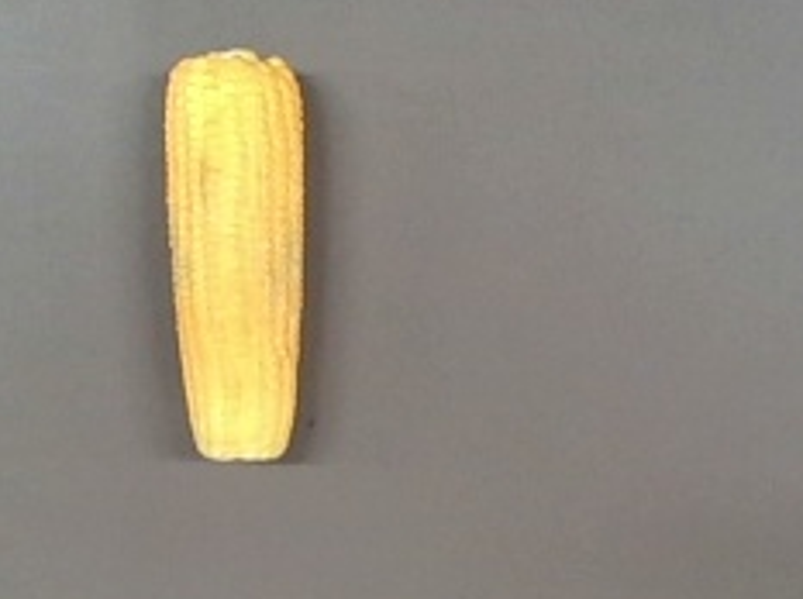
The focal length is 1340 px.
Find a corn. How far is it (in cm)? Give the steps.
Position in the image: (236, 135)
Edge pixels: (234, 53), (234, 459)
Size in pixels = 459 - 53 = 406 px
Actual size ≈ 15.2 cm
Distance from the camera = focal length · actual size / size in pixels = 1340 · 15.2 / 406 = 50.2 cm
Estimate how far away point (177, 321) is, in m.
0.514
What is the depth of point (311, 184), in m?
0.535
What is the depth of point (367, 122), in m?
0.530
